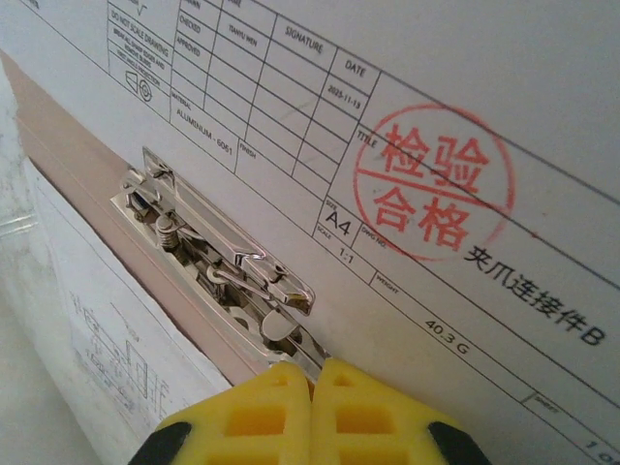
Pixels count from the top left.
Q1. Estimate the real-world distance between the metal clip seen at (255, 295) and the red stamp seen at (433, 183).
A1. 6.3 centimetres

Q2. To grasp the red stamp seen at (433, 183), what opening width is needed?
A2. 2.6 centimetres

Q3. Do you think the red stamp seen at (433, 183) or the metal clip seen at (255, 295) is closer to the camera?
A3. The red stamp

